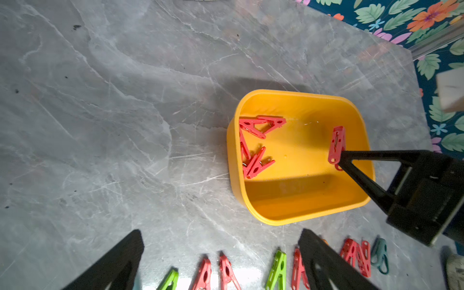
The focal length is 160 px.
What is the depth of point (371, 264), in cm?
31.3
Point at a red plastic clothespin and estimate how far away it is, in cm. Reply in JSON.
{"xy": [339, 143], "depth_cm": 19.2}
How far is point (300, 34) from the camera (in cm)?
36.8
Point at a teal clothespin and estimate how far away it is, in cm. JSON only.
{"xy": [379, 250], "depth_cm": 31.9}
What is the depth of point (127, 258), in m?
0.079
